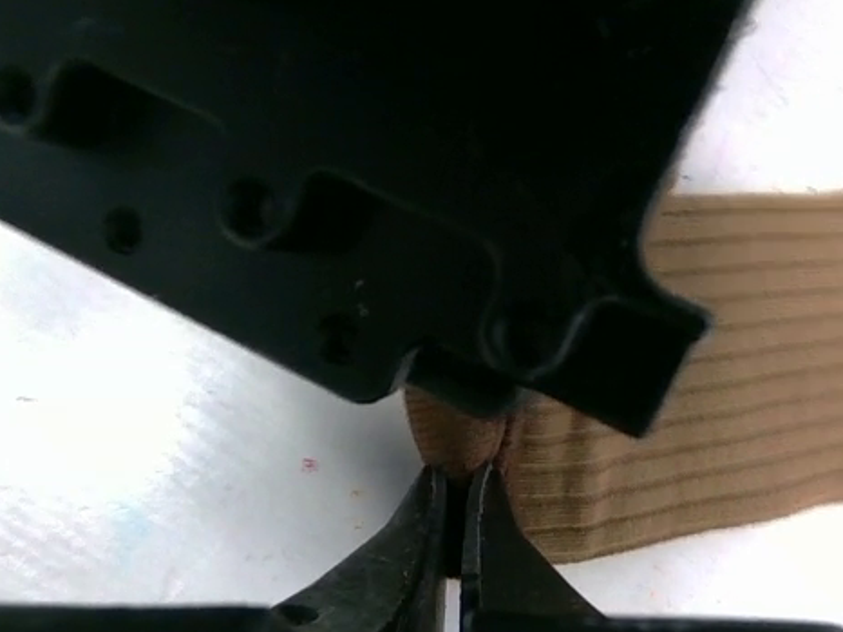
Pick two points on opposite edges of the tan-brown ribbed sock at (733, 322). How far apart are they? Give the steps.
True size ≈ 7.6 cm
Endpoints: (723, 196), (749, 521)
Size in the image = √((749 − 723)² + (521 − 196)²) = 326 px
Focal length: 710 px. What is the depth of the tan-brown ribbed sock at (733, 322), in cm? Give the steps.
Depth = focal length × true size / size in the image = 710 × 7.6 / 326 = 16.6 cm
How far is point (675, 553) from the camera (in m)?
0.171
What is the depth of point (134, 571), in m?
0.146
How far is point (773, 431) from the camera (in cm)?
16.7
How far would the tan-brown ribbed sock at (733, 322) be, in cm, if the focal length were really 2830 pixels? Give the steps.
Depth = focal length × true size / size in the image = 2830 × 7.6 / 326 = 66.0 cm
